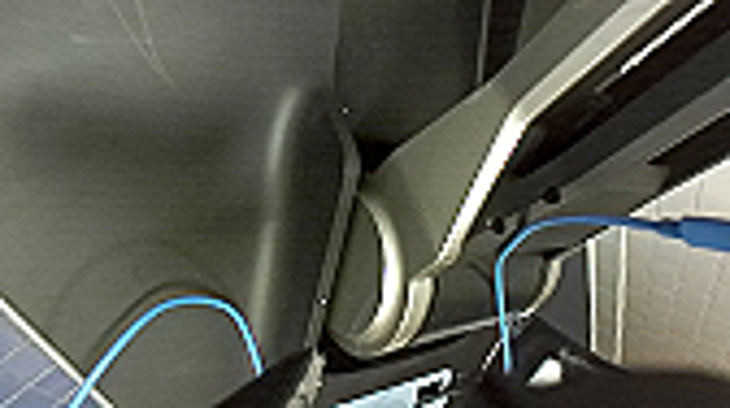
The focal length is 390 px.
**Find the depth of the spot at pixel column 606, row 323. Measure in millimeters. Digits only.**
1694

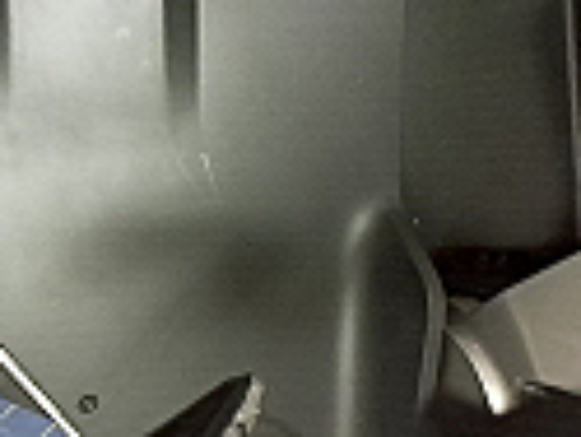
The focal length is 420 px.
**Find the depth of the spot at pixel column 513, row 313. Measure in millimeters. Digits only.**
196

